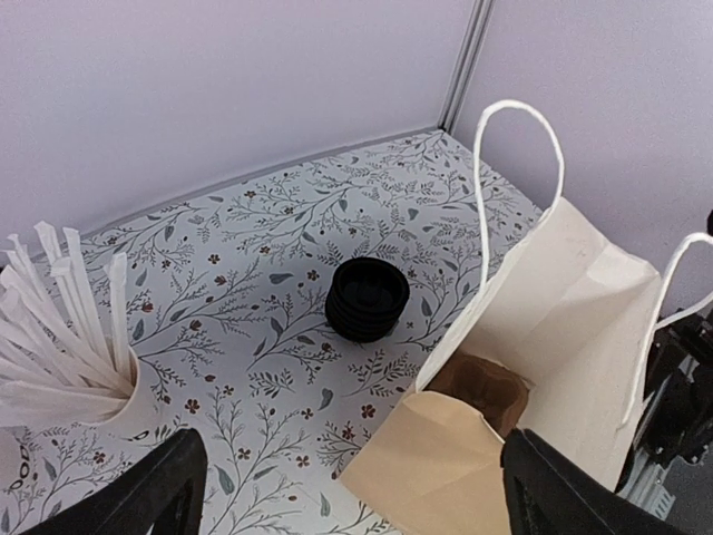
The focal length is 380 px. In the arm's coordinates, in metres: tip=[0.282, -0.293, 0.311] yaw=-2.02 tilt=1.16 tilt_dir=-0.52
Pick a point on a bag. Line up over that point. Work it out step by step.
Bag: at (565, 314)
Spot straight below the gripper: (302, 509)
Error right in the picture ≈ 0.213 m
Error up in the picture ≈ 0.141 m
Picture right, in the arm's axes = (cos(yaw), sin(yaw)) = (cos(-2.02), sin(-2.02)) = (-0.434, -0.901)
Picture up, in the arm's axes = (-sin(yaw), cos(yaw)) = (0.901, -0.434)
Move = error right · picture right + error up · picture up = 0.213 · (-0.434, -0.901) + 0.141 · (0.901, -0.434) = (0.035, -0.253) m
Goal = tip + move = (0.282, -0.293) + (0.035, -0.253) = (0.317, -0.546) m
Distance to move = √(0.035² + (-0.253)²) = 0.255 m
Already lined up (within 0.02 m)? 0.255 ≥ 0.02, so no
